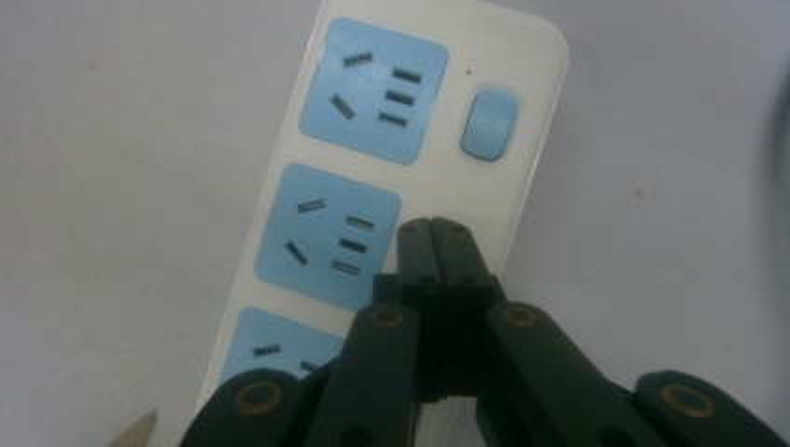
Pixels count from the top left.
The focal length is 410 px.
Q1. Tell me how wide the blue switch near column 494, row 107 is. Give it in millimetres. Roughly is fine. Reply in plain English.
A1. A grasp on the blue switch near column 494, row 107 requires a jaw opening of about 11 mm.

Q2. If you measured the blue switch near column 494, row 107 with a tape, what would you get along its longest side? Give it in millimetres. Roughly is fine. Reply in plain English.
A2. Based on the photo, the length of the blue switch near column 494, row 107 is estimated at 18 mm.

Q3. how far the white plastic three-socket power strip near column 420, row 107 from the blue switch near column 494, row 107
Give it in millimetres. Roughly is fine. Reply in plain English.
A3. distance from the white plastic three-socket power strip near column 420, row 107 to the blue switch near column 494, row 107 is roughly 19 mm

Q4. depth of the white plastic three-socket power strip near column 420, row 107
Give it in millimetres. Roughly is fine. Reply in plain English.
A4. The z-distance from the camera to the white plastic three-socket power strip near column 420, row 107 is 106 mm.

